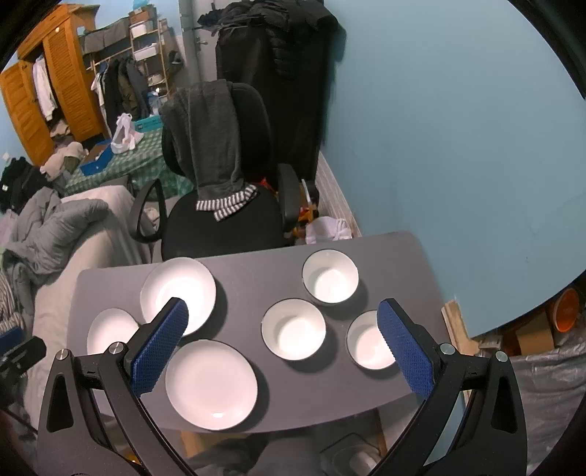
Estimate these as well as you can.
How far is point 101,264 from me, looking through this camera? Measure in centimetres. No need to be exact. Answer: about 76 cm
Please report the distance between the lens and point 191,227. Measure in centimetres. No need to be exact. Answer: about 78 cm
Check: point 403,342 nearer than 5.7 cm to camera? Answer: nope
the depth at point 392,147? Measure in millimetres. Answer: about 537 mm
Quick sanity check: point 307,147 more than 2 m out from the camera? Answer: nope
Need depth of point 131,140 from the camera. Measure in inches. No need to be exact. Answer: about 51 in
